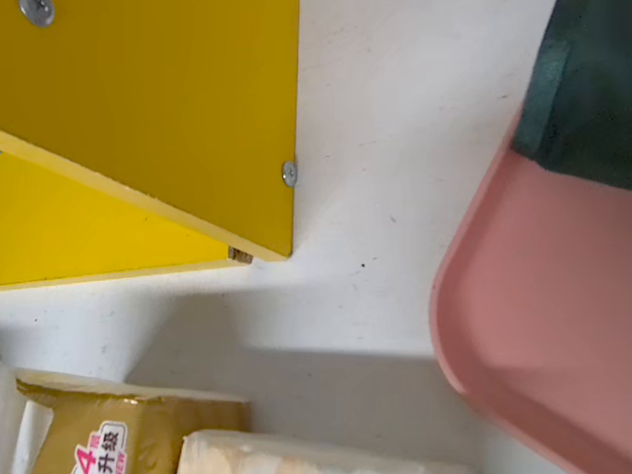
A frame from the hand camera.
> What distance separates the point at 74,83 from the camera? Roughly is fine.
15 cm
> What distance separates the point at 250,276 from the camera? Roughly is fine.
26 cm
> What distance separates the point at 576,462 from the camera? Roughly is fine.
18 cm
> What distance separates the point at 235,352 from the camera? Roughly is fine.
25 cm
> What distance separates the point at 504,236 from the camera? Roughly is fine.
21 cm
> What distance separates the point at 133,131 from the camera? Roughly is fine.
17 cm
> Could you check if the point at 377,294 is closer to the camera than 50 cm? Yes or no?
yes
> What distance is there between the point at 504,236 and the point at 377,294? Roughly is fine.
5 cm
